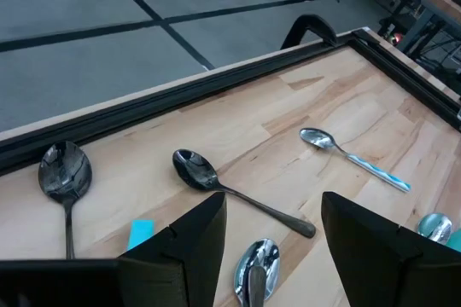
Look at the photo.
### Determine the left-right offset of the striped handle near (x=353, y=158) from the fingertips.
14.0 cm to the right.

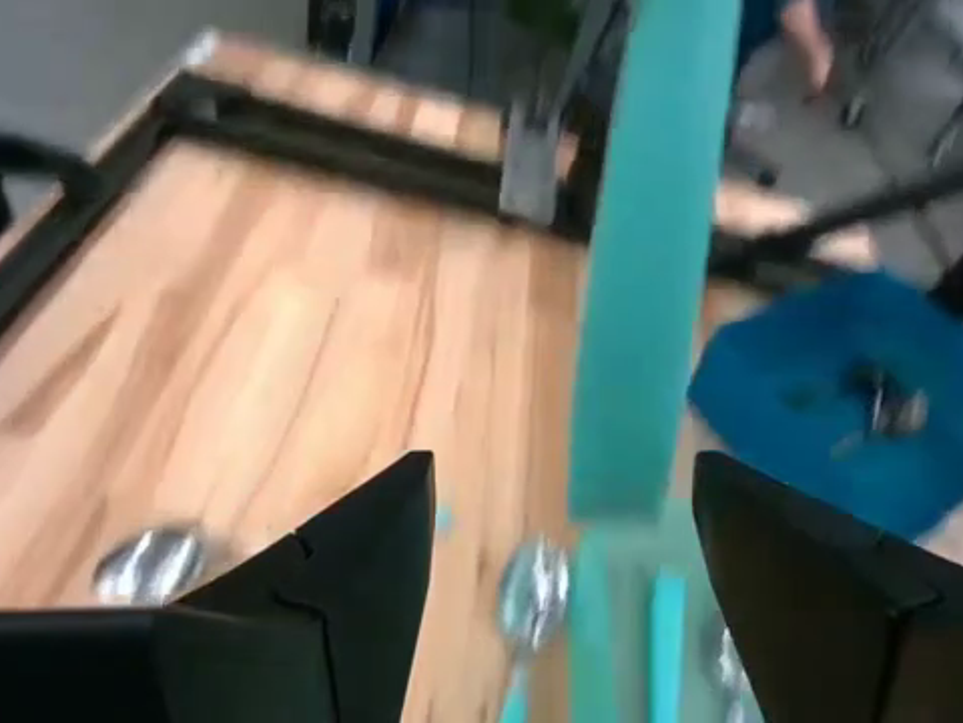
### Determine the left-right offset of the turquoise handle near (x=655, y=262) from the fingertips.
1.3 cm to the right.

